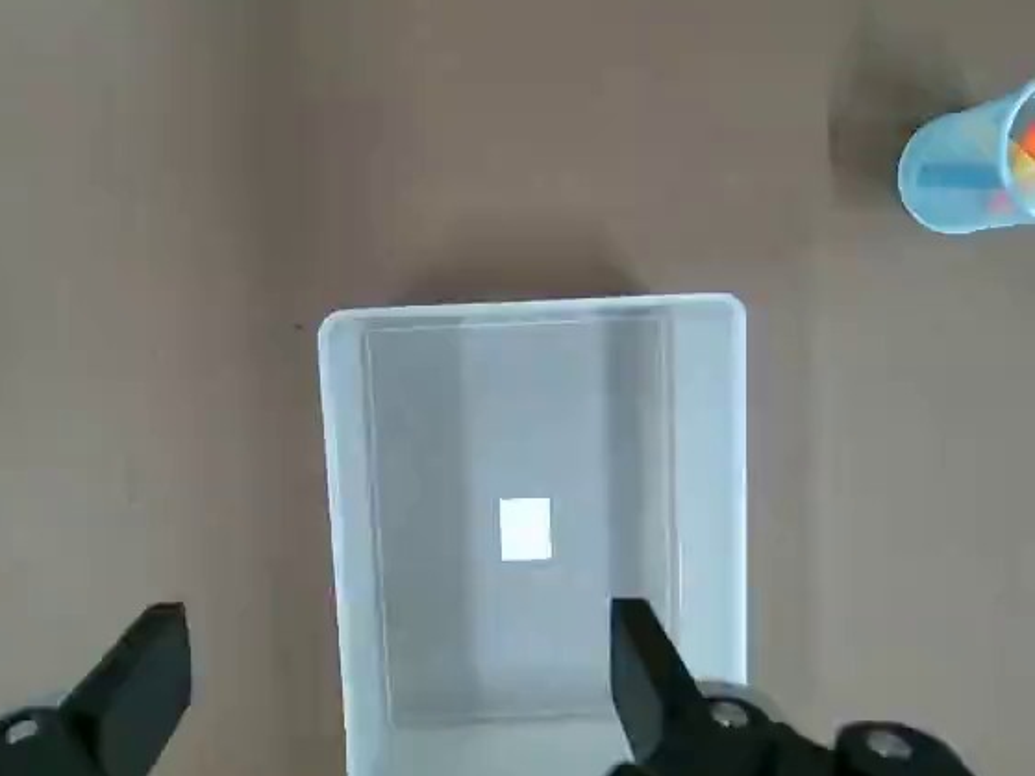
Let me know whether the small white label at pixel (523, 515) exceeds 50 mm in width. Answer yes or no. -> No
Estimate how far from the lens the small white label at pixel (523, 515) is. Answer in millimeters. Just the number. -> 510
